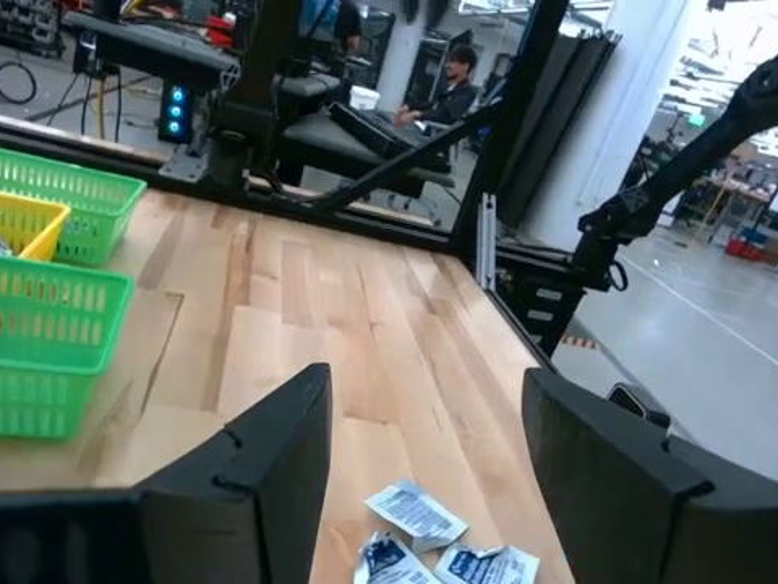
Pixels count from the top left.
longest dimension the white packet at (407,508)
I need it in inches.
1.9in

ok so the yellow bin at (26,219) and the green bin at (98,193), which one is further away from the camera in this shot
the green bin

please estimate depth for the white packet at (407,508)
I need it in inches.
12.4in

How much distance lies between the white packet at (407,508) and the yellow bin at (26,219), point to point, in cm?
37.3cm

